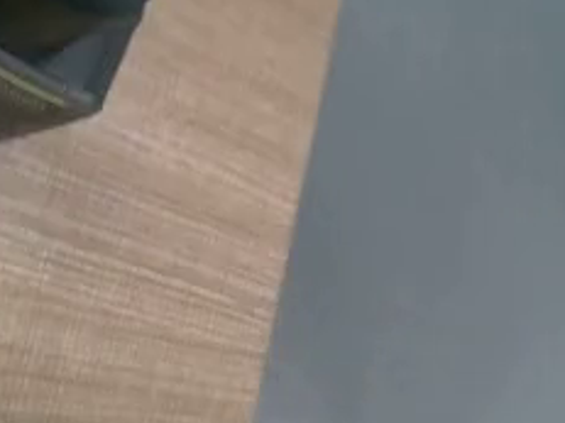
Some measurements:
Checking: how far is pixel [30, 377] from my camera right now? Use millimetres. 292 mm
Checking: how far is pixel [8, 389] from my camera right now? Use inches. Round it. 11 in
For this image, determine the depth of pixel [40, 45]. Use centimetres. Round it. 18 cm
